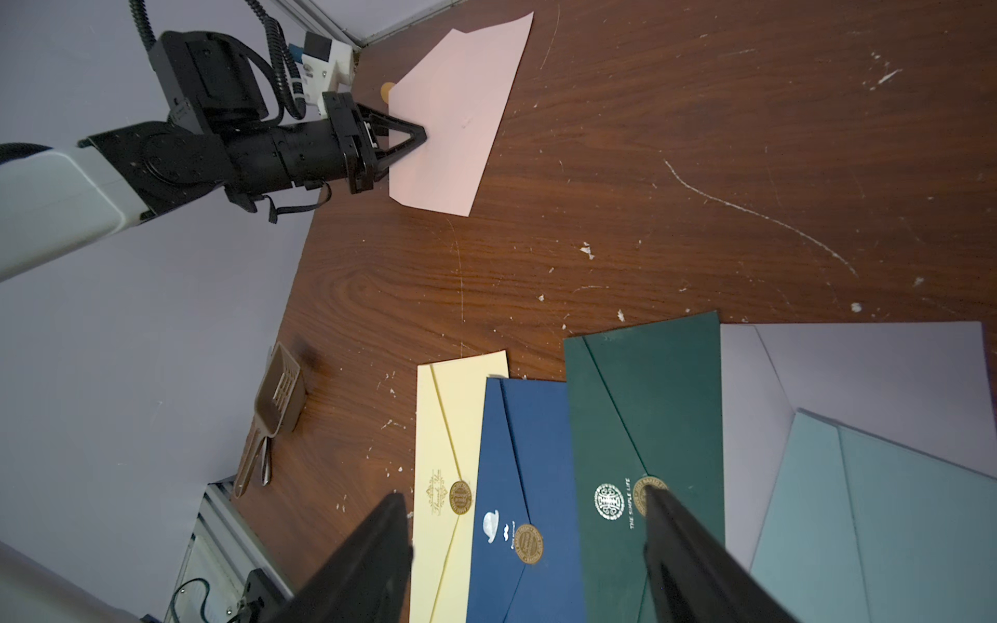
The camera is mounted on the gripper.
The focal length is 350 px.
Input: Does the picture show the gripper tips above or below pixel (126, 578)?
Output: The gripper tips appear above pixel (126, 578) in the picture.
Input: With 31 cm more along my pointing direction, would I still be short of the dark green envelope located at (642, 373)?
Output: No
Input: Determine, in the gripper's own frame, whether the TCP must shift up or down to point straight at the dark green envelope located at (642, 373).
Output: The gripper should go down.
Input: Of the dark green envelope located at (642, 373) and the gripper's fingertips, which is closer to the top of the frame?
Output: The dark green envelope located at (642, 373) is closer to the top edge than the gripper's fingertips.
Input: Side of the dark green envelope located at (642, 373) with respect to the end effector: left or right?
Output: Should be right.
